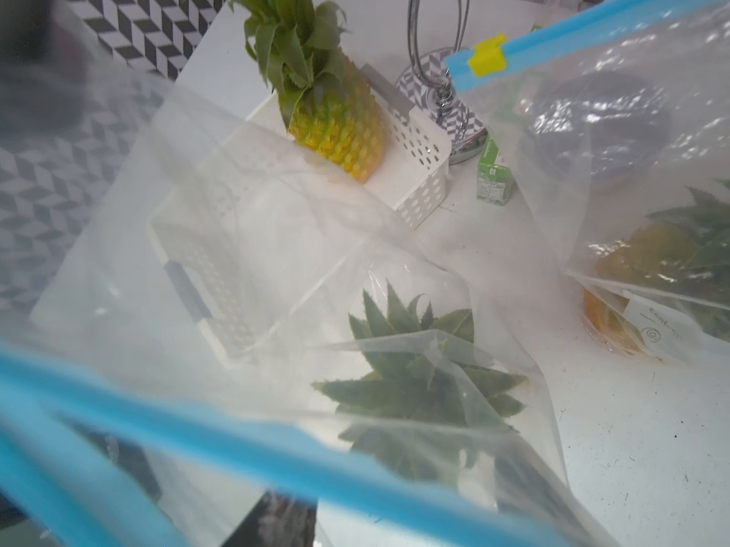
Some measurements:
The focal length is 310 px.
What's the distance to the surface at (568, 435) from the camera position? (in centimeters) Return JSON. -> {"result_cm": 26.0}
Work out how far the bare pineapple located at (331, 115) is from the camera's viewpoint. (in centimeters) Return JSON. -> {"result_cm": 30.6}
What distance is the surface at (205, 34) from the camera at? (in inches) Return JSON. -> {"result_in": 23.2}
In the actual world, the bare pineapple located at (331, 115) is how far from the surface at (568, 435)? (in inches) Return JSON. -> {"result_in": 13.9}
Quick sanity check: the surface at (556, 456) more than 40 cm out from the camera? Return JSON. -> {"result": false}
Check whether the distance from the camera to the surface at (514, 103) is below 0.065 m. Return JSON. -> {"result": false}
